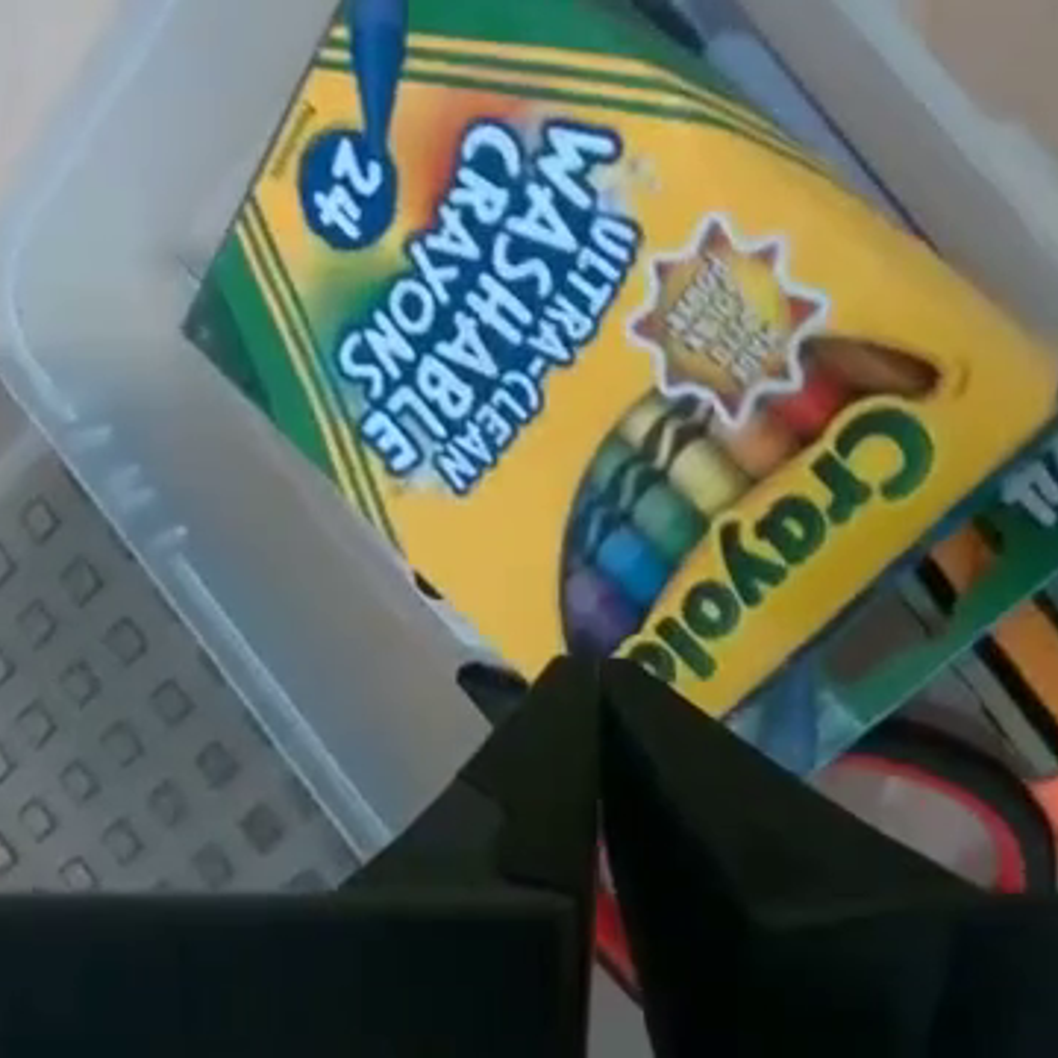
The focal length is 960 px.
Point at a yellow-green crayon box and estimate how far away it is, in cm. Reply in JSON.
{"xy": [650, 383], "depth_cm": 11.3}
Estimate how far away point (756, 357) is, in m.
0.11
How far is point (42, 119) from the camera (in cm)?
19.3
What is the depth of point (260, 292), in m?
0.14
